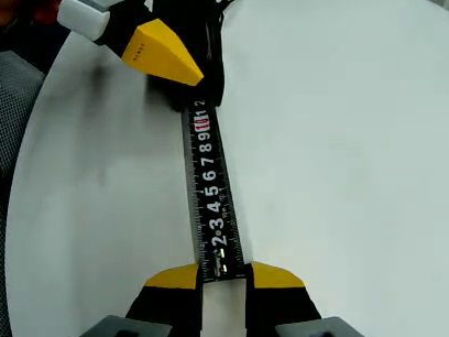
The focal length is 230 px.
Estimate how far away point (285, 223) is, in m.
0.136
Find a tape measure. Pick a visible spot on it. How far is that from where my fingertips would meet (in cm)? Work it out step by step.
Where the fingertips would meet: pixel (233, 255), depth ≈ 12.5 cm
Tape measure: pixel (216, 234), depth ≈ 11.5 cm
Ahead = object depth - fingertip depth = 11.5 - 12.5 = -1.0 cm
Right of the fingertips ≈ -0.9 cm
Down from the fingertips ≈ -1.7 cm
Straight-line distance = √(ahead² + right² + down²) = √((-1.0)² + (-0.9)² + (-1.7)²) = 2.2 cm
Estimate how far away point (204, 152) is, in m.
0.146
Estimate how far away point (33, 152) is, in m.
0.165
